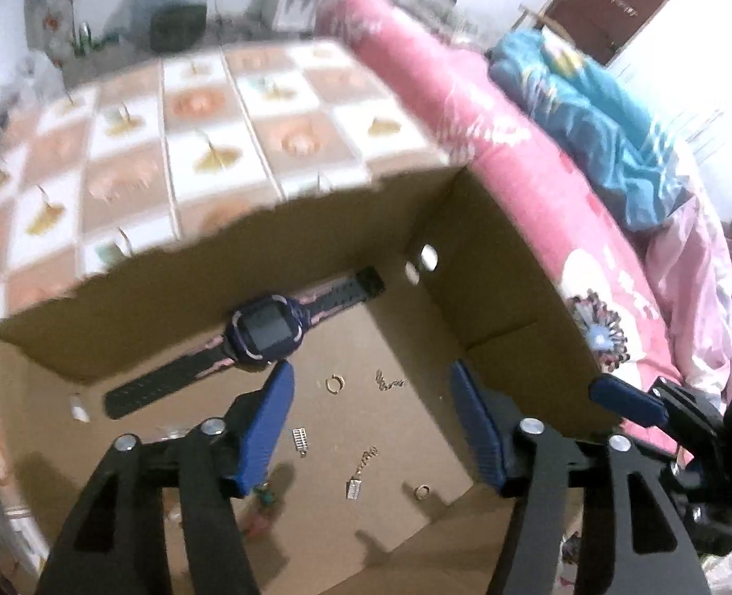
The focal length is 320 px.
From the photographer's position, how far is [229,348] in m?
0.194

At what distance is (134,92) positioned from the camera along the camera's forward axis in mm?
257

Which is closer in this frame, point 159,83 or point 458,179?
point 458,179

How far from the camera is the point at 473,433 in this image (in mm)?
87

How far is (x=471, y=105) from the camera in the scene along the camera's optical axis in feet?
1.285

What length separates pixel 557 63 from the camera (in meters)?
0.484

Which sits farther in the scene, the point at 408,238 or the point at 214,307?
the point at 408,238

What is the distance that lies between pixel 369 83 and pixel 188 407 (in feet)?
1.437

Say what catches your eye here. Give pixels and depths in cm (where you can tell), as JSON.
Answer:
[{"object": "short chain", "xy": [389, 386]}, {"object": "cardboard box", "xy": [247, 278], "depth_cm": 17.4}, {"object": "dark watch", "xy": [266, 331], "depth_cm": 20.1}, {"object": "ring", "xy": [335, 384]}]

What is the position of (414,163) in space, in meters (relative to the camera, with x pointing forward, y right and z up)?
(0.324, 0.053, 0.146)

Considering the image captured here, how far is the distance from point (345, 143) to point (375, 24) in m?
0.382

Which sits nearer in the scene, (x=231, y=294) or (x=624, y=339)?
(x=231, y=294)

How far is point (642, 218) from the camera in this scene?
0.424 meters

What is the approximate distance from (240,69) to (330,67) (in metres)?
0.130

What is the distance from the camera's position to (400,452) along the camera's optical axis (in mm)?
211

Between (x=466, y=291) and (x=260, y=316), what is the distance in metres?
0.151

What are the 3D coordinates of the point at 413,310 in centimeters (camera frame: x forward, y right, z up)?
(26.1, 3.9, -1.1)

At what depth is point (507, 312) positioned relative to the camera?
0.209m
